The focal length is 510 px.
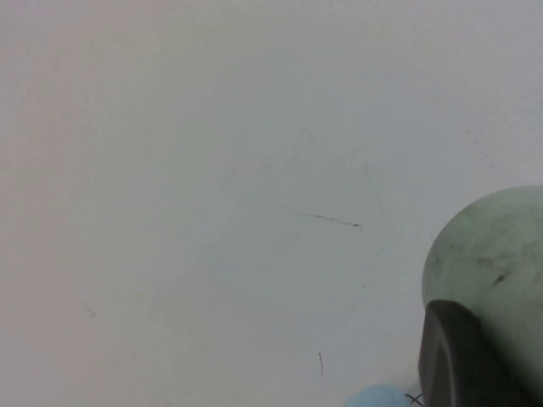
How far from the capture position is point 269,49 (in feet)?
1.51

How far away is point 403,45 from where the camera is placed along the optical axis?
0.47m

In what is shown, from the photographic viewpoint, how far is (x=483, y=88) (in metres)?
0.48

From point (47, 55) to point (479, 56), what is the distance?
0.38 meters

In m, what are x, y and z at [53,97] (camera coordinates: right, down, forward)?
(-0.184, -0.094, 0.437)

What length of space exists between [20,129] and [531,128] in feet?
1.49

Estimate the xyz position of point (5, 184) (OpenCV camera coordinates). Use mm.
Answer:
(-219, -20, 426)

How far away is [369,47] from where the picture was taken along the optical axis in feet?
1.54

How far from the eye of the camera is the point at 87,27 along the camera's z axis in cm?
44.4

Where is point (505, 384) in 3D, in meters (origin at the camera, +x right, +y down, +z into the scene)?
(0.035, 0.026, 0.078)

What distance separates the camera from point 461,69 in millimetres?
479

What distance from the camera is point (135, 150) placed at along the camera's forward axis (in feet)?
1.47

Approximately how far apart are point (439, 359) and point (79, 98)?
0.41m

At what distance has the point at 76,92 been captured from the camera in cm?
44.2

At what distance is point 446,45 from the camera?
47.8cm

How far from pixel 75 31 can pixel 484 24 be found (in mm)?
365

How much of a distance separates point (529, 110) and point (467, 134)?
0.205 feet

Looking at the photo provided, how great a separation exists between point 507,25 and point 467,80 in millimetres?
63
